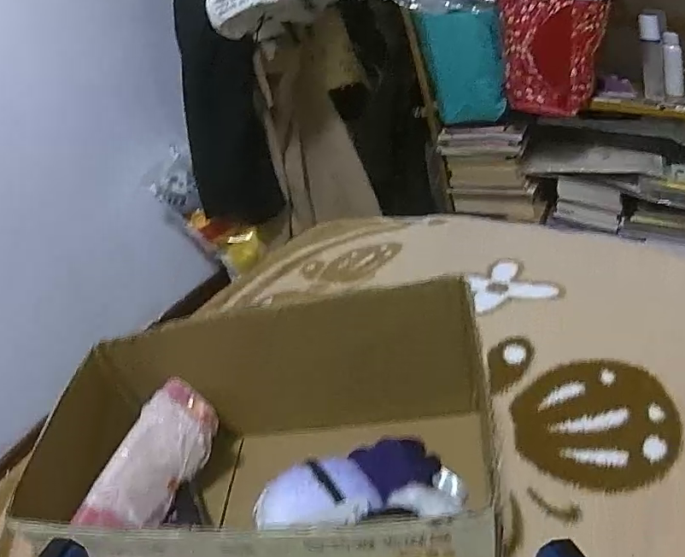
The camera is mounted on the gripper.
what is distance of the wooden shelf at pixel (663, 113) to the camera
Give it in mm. 839
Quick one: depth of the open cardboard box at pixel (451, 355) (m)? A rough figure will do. 0.30
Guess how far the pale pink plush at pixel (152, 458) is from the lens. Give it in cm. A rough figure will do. 28
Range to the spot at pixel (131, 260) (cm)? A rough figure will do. 122
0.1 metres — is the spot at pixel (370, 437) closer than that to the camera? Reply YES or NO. NO.
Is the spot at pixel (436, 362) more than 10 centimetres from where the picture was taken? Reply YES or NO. YES.
